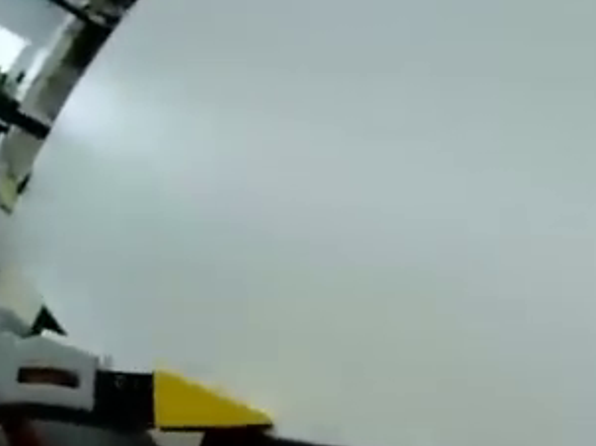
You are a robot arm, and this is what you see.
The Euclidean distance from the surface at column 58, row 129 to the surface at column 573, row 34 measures 29.0 inches.
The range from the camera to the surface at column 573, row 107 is 5.7 inches.
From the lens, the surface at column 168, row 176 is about 11.8 inches away.
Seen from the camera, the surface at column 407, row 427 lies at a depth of 5.1 inches.
